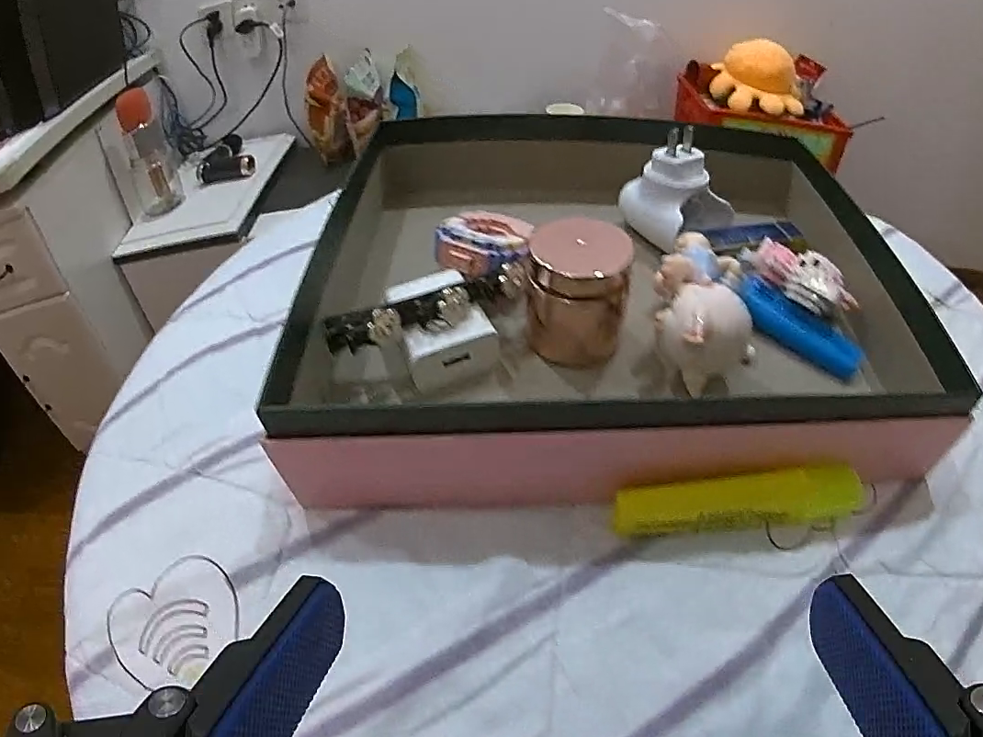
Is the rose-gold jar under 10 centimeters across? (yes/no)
yes
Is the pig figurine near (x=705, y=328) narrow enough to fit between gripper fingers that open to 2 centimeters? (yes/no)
no
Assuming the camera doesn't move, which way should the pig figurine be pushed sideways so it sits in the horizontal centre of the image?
left
